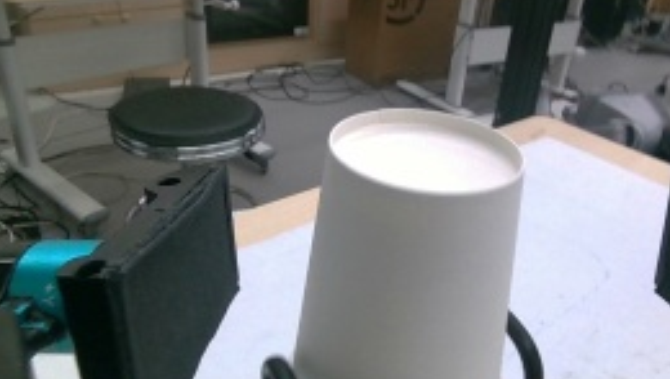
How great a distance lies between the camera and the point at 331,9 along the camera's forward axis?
2.936 meters

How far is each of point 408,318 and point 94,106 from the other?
243.5 cm

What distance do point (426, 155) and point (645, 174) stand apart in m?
0.578

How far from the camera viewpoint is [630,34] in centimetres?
409.3

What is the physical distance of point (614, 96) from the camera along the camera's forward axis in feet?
6.524

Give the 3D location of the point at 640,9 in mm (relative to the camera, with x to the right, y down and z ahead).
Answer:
(2430, -1440, 4196)

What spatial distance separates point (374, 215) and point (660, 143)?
2060 mm

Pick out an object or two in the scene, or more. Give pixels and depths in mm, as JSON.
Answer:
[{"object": "top cup", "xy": [413, 266], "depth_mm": 139}]

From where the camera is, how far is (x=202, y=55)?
1939 mm

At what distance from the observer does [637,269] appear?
0.443 m

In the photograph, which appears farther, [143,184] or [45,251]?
[143,184]

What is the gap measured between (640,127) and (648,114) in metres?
0.086

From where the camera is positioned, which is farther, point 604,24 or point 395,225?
point 604,24

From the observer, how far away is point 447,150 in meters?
0.156

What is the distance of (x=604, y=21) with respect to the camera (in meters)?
3.864

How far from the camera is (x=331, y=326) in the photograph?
0.514 ft

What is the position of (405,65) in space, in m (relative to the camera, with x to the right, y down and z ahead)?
(0.355, -0.611, 2.747)

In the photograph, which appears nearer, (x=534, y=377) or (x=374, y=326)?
(x=374, y=326)
